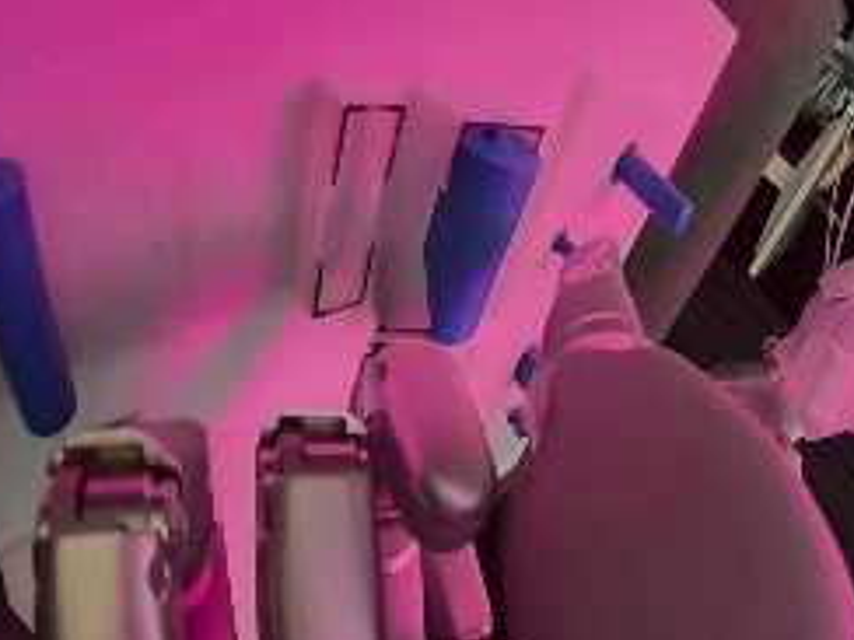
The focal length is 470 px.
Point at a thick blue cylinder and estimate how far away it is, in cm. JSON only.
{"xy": [491, 169], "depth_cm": 13.1}
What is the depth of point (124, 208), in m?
0.085
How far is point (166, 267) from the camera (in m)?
0.102
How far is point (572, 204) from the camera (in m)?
0.234
